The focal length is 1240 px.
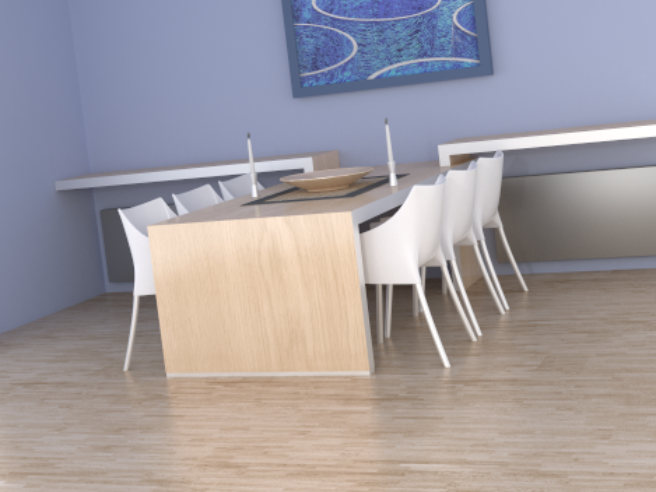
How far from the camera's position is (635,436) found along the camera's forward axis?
426 cm

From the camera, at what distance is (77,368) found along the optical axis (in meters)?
6.20

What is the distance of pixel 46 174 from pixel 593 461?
486 centimetres

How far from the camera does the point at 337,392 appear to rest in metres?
5.22

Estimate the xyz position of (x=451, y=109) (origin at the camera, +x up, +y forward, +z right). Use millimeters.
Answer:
(819, 7525, 731)

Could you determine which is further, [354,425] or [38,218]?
[38,218]

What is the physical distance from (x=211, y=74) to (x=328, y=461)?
4234 millimetres

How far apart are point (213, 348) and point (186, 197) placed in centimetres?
128

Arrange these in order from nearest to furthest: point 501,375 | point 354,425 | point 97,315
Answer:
point 354,425 → point 501,375 → point 97,315

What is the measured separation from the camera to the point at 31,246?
25.4 feet

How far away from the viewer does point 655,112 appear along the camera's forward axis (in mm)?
7137

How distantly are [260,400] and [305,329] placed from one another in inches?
17.9

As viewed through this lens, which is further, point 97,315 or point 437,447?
point 97,315

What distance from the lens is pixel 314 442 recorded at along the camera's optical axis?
4.54m

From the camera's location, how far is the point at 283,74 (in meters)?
7.86

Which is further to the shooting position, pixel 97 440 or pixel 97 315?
pixel 97 315

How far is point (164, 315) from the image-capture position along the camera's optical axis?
576 centimetres

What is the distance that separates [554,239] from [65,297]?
3.14 metres

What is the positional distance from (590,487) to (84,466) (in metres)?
1.80

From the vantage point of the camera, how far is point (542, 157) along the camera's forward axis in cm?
740

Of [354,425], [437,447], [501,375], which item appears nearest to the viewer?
[437,447]

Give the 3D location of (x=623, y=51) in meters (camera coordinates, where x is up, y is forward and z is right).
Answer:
(1.10, 7.14, 1.64)

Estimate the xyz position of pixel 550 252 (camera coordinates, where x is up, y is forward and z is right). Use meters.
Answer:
(-0.03, 7.39, 1.28)
